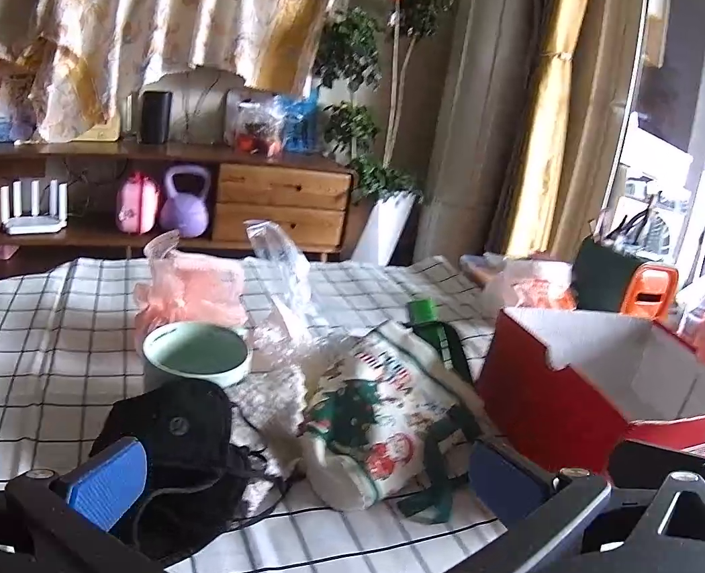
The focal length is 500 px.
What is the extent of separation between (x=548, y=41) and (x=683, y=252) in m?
1.527

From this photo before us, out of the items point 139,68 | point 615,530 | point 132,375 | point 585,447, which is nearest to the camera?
point 615,530

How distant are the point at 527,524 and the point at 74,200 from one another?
2.010m

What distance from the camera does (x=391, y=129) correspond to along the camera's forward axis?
1.977 m

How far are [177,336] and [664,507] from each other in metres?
0.386

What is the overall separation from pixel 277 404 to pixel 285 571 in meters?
0.116

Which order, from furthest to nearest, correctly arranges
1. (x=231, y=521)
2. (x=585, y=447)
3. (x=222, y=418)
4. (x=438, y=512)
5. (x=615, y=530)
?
1. (x=585, y=447)
2. (x=438, y=512)
3. (x=222, y=418)
4. (x=231, y=521)
5. (x=615, y=530)

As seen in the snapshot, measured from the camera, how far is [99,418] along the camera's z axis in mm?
372

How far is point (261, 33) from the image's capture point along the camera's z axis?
1.728 metres

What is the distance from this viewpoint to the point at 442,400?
38.4 cm

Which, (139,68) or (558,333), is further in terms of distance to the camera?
(139,68)

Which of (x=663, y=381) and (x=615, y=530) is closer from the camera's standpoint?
(x=615, y=530)

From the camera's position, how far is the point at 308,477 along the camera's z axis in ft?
1.044

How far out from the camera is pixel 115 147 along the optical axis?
1625mm

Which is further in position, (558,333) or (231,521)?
(558,333)

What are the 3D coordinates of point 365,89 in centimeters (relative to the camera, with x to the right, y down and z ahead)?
(6.2, -79.1, 191.0)

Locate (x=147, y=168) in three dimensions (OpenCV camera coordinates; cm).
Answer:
(-73.4, -43.8, 168.4)

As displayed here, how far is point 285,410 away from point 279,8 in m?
1.823

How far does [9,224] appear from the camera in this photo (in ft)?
4.939

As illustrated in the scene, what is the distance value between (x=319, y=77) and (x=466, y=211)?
2.572ft

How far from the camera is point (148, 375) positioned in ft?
1.135

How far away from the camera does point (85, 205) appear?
5.741ft

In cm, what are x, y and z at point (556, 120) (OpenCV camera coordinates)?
(78.5, -63.6, 173.7)
